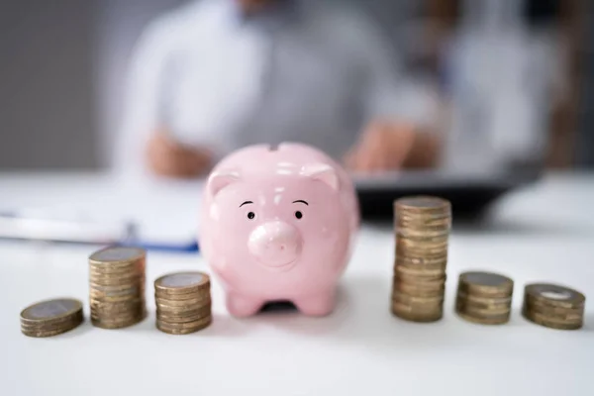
Estimate the actual length of the coin stack at (421, 257). roughly 4.8cm
How wide is the pink piggy bank at (278, 228) from the gripper's point of view? roughly 6.0cm
The coin stack at (421, 257): how wide? roughly 2.0cm
length the gold coin at (554, 295) please roughly 2.5cm
Along whichever side is longest, how long is the silver coin at (50, 309)? roughly 2.4cm
